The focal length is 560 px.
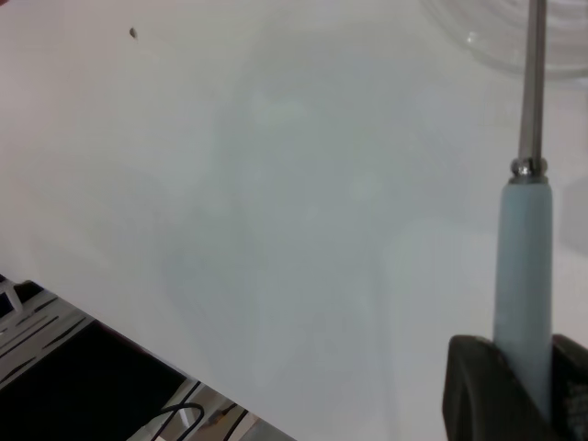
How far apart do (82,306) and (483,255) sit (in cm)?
35.7

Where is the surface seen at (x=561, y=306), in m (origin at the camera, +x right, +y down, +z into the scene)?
(0.086, 0.026, 0.179)

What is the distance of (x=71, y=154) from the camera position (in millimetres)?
329

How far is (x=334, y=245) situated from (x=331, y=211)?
0.02 metres

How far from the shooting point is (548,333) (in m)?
0.11

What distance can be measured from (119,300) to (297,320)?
6.95 inches

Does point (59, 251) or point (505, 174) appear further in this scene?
point (59, 251)

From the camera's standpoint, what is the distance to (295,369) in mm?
303

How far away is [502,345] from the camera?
112 millimetres

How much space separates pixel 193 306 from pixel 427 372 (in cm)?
15.4

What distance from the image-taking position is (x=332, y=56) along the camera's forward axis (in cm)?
18.2

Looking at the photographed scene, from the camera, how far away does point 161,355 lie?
15.97 inches

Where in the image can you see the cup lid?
(495, 37)

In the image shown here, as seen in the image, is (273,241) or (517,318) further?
(273,241)

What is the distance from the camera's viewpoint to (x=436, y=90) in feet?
0.54

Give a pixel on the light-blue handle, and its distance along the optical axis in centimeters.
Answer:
(525, 277), 11.1 centimeters

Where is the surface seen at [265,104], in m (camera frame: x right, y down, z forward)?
(-0.009, -0.046, 0.211)

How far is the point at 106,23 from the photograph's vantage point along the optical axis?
0.800 ft
